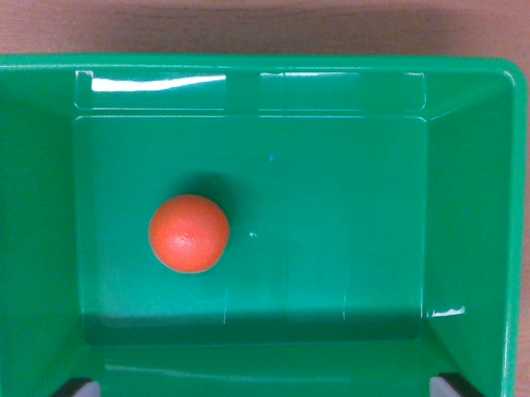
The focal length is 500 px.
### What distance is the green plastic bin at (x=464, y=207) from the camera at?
44.4 centimetres

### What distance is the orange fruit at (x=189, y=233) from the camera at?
43.8 centimetres

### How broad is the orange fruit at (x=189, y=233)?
7.0 centimetres

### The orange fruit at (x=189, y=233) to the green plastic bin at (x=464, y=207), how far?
24.0 centimetres

